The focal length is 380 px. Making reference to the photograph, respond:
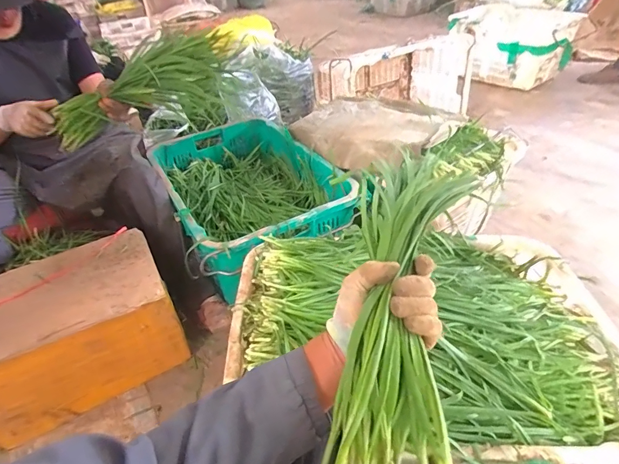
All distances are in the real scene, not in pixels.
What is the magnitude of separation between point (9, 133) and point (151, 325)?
24.46 inches

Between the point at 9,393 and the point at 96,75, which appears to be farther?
the point at 96,75

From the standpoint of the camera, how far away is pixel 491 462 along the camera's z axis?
1.844ft

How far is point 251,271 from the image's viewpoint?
2.820ft

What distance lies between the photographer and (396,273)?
384mm

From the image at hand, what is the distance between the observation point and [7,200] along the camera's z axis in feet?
3.35

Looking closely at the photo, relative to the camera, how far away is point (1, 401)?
0.79m

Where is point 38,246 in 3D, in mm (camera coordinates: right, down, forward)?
(-859, 45, 1130)

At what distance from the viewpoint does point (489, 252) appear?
0.91 meters

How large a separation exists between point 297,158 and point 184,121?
0.58 m

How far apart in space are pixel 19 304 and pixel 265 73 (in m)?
1.58

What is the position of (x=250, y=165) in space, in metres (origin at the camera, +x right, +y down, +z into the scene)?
(-0.235, -0.259, 1.474)

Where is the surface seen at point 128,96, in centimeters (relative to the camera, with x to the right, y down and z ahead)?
(-39.6, -29.6, 79.9)

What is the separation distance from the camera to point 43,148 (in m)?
1.03

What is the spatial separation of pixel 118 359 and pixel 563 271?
1.04 metres

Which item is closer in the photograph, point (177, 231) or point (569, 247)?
point (177, 231)

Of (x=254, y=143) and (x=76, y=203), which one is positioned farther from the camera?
(x=254, y=143)

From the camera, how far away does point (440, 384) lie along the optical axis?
631 mm

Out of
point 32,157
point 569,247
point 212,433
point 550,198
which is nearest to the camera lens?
point 212,433

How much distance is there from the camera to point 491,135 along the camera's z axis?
128.2 cm

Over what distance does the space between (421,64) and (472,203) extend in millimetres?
1337

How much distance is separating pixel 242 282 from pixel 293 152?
638 millimetres

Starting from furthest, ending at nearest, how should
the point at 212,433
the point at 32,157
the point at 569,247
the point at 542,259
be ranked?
the point at 569,247, the point at 32,157, the point at 542,259, the point at 212,433
